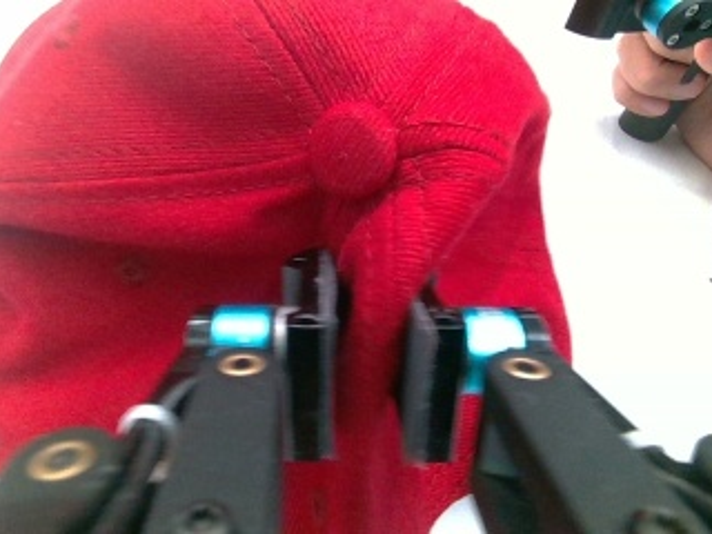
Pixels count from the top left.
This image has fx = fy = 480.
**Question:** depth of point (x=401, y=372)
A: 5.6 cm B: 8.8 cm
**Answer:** B

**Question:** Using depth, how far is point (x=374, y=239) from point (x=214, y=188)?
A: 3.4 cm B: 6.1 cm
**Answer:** A

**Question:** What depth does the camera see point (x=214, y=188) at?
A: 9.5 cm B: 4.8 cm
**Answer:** A

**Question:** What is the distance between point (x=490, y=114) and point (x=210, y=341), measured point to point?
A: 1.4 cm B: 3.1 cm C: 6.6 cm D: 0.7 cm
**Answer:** C

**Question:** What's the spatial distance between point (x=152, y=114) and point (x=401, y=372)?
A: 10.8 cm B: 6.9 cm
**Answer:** B

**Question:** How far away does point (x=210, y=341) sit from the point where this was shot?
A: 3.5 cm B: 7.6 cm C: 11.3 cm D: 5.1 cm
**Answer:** B

